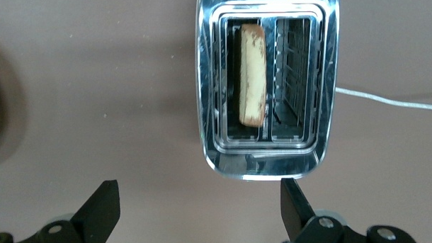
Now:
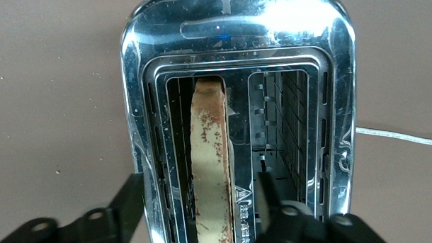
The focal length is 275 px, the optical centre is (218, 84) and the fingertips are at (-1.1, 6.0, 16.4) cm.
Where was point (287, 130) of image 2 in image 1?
[291, 74]
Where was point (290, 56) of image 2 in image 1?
[300, 9]
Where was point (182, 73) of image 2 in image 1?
[235, 16]
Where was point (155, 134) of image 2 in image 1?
[214, 56]
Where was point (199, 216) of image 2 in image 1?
[248, 88]
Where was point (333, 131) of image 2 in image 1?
[324, 57]
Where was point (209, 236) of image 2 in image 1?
[253, 100]
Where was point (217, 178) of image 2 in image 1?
[260, 66]
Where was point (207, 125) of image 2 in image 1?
[255, 37]
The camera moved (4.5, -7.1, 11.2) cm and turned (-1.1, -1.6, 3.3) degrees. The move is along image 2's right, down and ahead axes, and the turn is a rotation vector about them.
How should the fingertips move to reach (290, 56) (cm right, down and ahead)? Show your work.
In image 1: (300, 9)
Lens distortion: small
Corrected for the turn = (300, 9) rotated by (1.1, 1.6, -3.3) degrees = (304, -2)
Shift in y = -2 − 56 = -58 px
Pixels from centre = -2 − 84 = -86 px
Depth = (focal length × move down − pixels from centre × move ahead) / shift = (275 × (-7.1) − (-86) × 11.2) / (-58) = (-1952.5 − (-963.2)) / (-58) = -989.3 / (-58) = 17.1 cm
Right of the camera = (x − centre x) × depth / focal length = (290 − 218) × 17.1 / 275 = 4.5 cm
Down from the camera = (y − centre y) × depth / focal length = (56 − 84) × 17.1 / 275 = -1.7 cm
From the fingertips = (right, down, depth) − fingertips = (4.5, -1.7, 17.1) − (-1.1, 6.0, 16.4) = (5.6, -7.7, 0.7) cm
If I closed now, would that point be between the fingertips? no
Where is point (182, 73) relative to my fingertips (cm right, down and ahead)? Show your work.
In image 1: (235, 16)
Lens distortion: small
Corrected for the turn = (235, 16) rotated by (1.1, 1.6, -3.3) degrees = (239, 9)
Shift in y = 9 − 73 = -64 px
Pixels from centre = 9 − 84 = -75 px
Depth = (focal length × move down − pixels from centre × move ahead) / shift = (275 × (-7.1) − (-75) × 11.2) / (-64) = (-1952.5 − (-840)) / (-64) = -1112.5 / (-64) = 17.4 cm
Right of the camera = (x − centre x) × depth / focal length = (182 − 218) × 17.4 / 275 = -2.3 cm
Down from the camera = (y − centre y) × depth / focal length = (73 − 84) × 17.4 / 275 = -0.7 cm
From the fingertips = (right, down, depth) − fingertips = (-2.3, -0.7, 17.4) − (-1.1, 6.0, 16.4) = (-1.2, -6.7, 1.0) cm
If I closed now, would that point be between the fingertips? no
